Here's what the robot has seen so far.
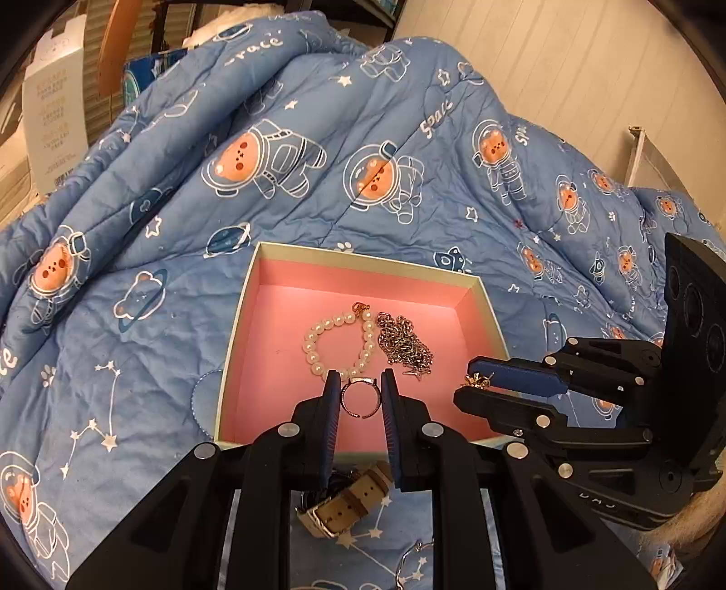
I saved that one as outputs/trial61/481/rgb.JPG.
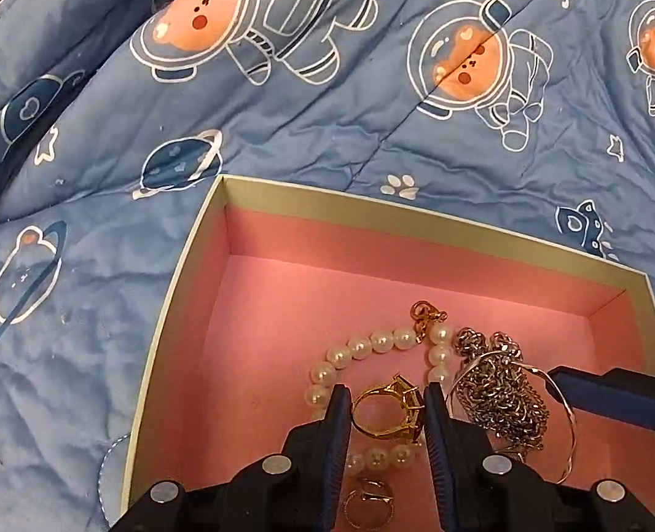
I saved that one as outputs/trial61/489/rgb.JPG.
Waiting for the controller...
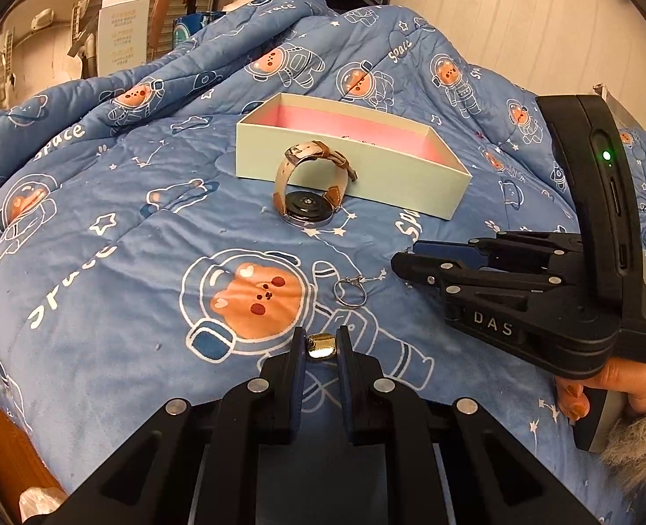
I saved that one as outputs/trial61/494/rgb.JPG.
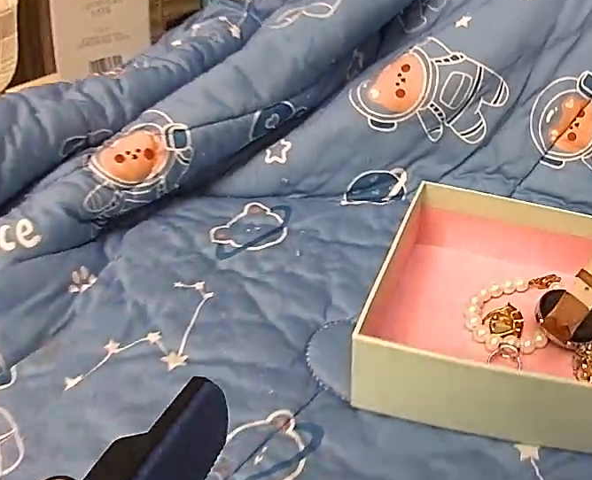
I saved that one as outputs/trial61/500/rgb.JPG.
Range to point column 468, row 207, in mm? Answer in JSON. {"result_mm": 337}
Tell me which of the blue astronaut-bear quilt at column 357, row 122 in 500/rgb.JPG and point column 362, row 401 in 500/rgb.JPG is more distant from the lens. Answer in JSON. {"result": "blue astronaut-bear quilt at column 357, row 122 in 500/rgb.JPG"}
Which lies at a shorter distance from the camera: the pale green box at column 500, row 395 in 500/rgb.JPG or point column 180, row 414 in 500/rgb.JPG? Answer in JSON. {"result": "point column 180, row 414 in 500/rgb.JPG"}
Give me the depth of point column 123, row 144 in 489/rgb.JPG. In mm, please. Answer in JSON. {"result_mm": 164}
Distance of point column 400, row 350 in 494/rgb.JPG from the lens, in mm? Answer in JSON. {"result_mm": 125}
